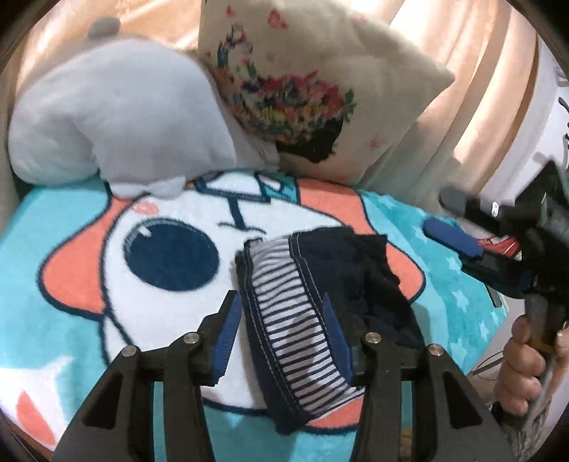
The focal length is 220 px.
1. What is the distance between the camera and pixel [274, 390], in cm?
Close to 12.4 cm.
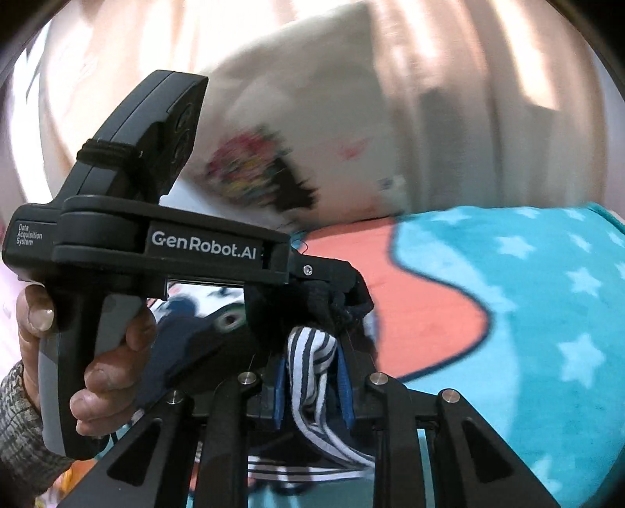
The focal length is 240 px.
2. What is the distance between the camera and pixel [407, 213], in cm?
Close to 33.8 cm.
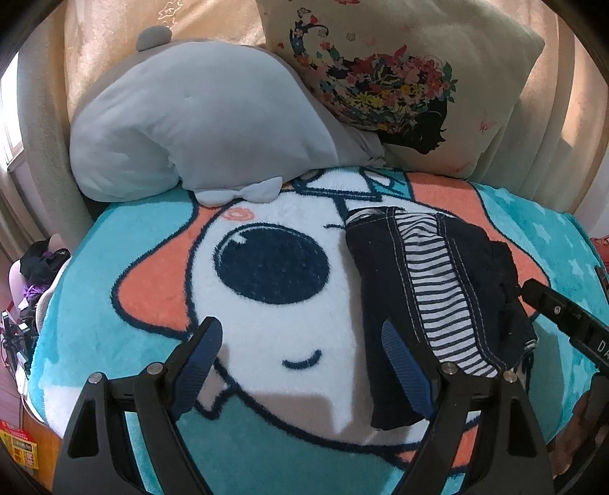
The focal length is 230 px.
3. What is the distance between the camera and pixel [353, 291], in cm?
Close to 18.3 cm.
